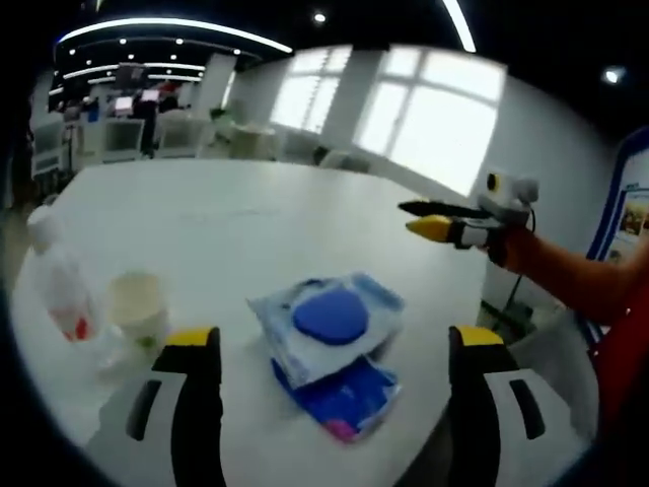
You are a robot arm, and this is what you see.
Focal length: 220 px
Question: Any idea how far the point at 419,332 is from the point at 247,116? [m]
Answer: 5.769 m

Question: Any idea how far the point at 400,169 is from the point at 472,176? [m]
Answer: 0.900 m

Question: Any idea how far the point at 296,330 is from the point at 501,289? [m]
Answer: 2.248 m

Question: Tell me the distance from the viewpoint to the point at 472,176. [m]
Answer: 1.927 m

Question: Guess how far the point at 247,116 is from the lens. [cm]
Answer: 450.4 cm

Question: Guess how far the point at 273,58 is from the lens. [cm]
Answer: 363.3 cm

